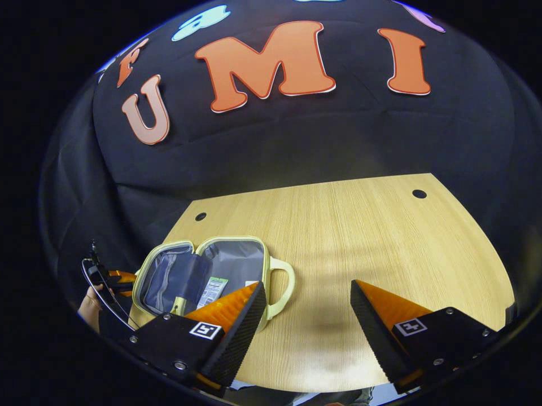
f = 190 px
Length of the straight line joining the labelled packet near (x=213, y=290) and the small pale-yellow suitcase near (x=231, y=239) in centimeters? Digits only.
15.8

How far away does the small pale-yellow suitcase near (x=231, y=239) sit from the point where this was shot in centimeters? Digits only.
46.6

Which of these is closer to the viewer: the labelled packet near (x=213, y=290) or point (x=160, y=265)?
labelled packet near (x=213, y=290)

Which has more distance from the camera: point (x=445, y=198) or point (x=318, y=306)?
point (x=445, y=198)

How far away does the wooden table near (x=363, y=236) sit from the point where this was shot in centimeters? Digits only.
43.0

